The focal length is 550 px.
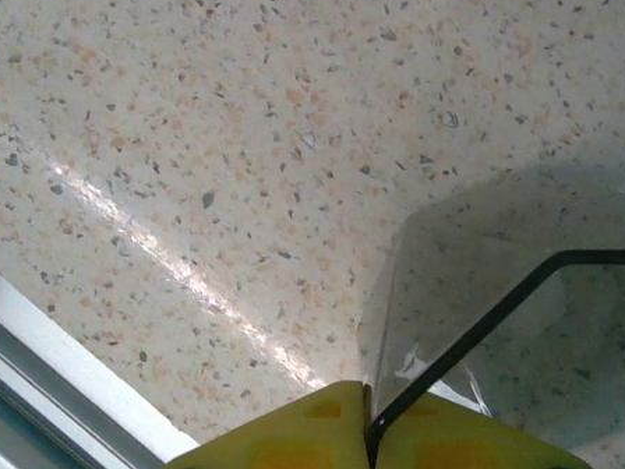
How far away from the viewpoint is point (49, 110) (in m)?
0.17

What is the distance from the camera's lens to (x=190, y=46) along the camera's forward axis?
16.4 centimetres

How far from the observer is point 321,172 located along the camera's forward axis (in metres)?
0.16

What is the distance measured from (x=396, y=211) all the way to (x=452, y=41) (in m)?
0.05

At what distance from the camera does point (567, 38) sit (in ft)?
0.49

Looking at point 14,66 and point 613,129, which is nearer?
point 613,129

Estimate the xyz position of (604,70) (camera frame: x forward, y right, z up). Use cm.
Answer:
(14.8, 8.4, 4.7)

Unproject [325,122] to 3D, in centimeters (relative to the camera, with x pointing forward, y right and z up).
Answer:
(16.2, 0.4, 3.3)

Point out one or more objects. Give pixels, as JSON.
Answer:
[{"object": "clear grey faceted cup", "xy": [572, 330]}]

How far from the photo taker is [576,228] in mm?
153

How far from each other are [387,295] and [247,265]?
0.04 meters

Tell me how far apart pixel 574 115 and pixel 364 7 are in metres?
0.07

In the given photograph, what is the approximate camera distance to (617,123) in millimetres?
149

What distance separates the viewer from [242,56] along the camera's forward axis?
0.16 m

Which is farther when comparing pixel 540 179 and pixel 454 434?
pixel 540 179

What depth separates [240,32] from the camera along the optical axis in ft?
0.53

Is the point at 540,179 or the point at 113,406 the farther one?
the point at 113,406

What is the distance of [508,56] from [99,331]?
5.93 inches
